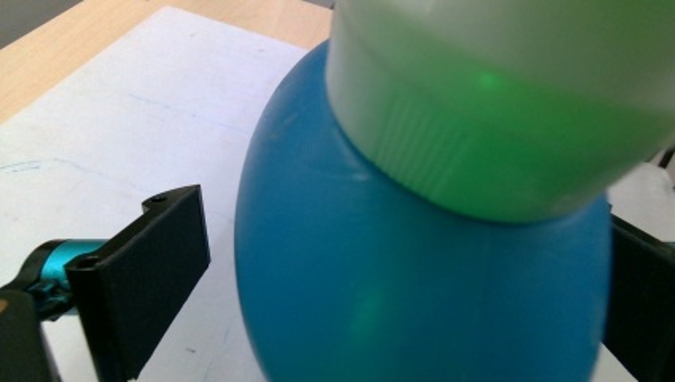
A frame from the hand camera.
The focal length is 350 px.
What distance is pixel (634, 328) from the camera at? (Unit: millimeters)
Roughly 69 millimeters.
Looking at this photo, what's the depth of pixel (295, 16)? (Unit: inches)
Around 14.4 inches.
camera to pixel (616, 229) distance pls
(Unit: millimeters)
Maybe 74 millimeters.
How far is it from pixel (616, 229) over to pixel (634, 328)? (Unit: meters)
Approximately 0.020 meters.
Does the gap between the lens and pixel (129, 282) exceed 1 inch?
Yes.
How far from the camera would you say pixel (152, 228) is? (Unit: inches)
2.8 inches.
